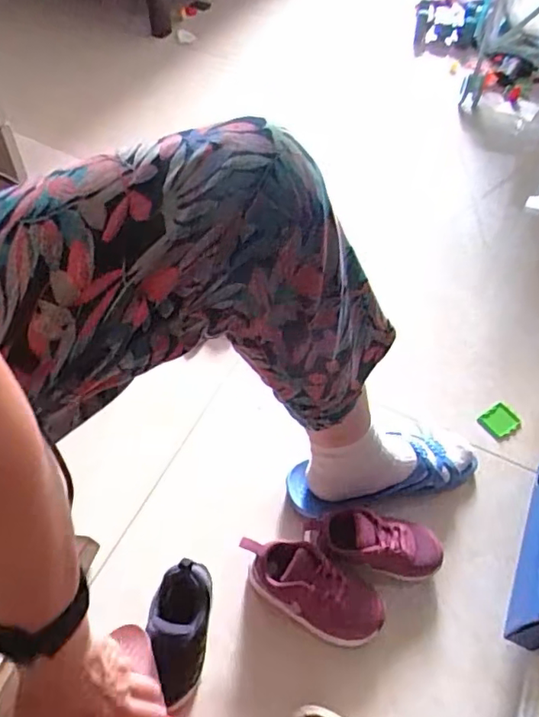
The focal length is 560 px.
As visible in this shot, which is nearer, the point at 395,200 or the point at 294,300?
the point at 294,300

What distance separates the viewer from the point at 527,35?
1323mm

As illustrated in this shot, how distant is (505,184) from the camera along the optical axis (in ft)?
5.174

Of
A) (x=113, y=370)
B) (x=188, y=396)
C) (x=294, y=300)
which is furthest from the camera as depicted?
(x=188, y=396)

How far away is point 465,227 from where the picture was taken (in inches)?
66.15

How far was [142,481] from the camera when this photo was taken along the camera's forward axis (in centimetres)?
76.3

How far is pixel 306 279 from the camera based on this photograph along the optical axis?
1.442ft

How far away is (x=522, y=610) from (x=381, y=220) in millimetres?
1330

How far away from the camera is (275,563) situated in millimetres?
676

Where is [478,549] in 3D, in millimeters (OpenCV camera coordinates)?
(268, 246, 724)

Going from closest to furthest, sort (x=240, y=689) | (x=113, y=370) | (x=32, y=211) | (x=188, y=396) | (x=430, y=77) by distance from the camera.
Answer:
(x=32, y=211), (x=113, y=370), (x=240, y=689), (x=188, y=396), (x=430, y=77)

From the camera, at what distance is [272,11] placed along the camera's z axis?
4.945ft

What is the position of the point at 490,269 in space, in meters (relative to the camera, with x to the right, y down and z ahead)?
(0.606, -0.244, 1.545)

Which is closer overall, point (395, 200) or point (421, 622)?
point (421, 622)

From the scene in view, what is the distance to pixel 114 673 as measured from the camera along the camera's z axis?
463 mm

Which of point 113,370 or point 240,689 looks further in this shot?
point 240,689

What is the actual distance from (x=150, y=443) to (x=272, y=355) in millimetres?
345

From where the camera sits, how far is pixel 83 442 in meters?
0.686

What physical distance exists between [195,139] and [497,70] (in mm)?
1385

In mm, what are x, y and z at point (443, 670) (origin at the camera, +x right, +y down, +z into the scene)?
(199, 356, 642)

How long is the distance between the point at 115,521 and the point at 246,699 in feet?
0.853

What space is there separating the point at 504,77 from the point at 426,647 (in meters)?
1.393

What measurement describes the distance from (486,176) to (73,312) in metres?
1.503
